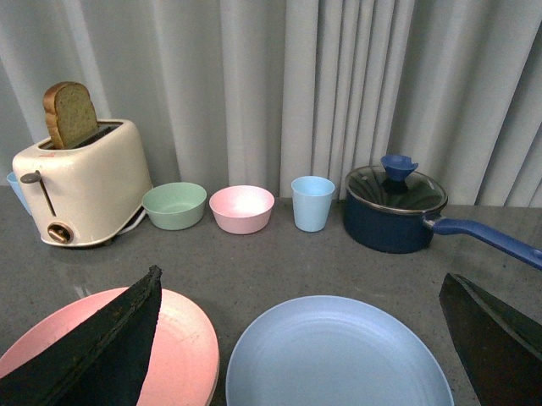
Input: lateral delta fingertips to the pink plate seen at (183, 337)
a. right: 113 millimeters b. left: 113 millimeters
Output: b.
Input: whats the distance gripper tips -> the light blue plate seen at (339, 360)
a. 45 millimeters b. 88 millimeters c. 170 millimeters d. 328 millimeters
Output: d.
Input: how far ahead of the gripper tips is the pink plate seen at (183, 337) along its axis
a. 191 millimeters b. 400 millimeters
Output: a.
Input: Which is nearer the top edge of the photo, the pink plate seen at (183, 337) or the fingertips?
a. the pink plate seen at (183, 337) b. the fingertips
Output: b.
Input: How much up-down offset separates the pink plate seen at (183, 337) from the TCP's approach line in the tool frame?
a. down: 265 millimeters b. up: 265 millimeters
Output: a.
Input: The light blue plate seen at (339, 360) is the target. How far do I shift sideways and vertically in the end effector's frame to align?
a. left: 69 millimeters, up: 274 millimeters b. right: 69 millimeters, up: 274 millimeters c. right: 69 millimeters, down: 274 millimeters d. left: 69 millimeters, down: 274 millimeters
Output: c.
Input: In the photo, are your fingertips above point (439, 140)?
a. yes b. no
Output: b.
